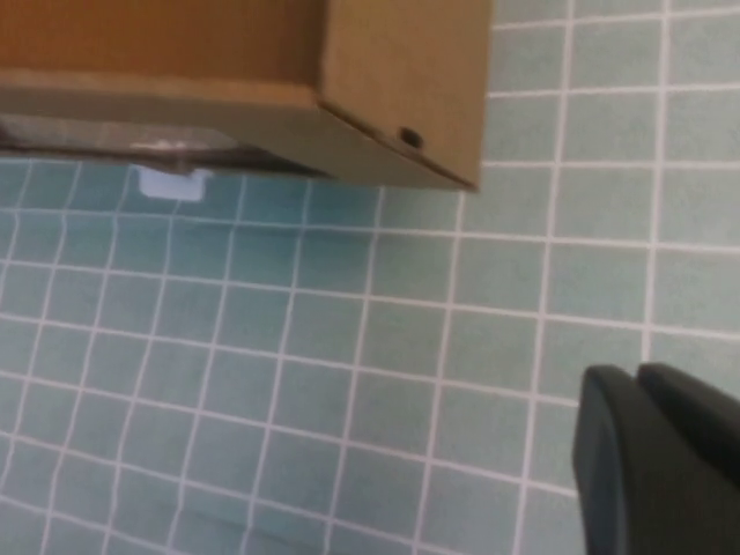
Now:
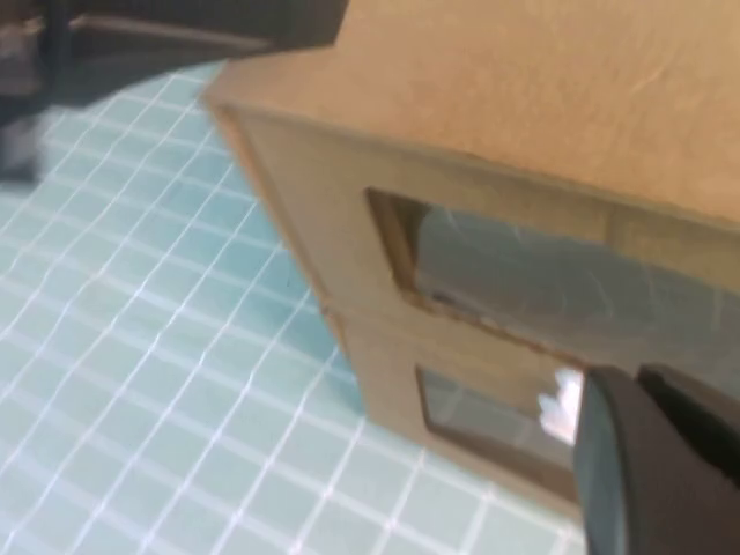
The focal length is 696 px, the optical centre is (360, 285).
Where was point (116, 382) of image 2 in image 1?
out of view
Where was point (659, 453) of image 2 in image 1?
on the gripper
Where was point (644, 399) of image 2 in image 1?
on the gripper
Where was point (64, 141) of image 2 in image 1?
out of view
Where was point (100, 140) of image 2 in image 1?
out of view
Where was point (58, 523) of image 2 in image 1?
out of view
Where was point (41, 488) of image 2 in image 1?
out of view
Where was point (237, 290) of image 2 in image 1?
out of view
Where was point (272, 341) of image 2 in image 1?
out of view
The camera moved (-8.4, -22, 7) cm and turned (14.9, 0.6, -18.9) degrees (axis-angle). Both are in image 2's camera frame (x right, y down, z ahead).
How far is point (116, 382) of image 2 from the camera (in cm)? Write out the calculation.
In image 1: out of view, so can't triangulate
Depth by eye ≈ 55.2 cm
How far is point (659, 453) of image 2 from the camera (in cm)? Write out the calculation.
In image 1: it moves with the camera, so can't triangulate
Depth by eye ≈ 8.0 cm
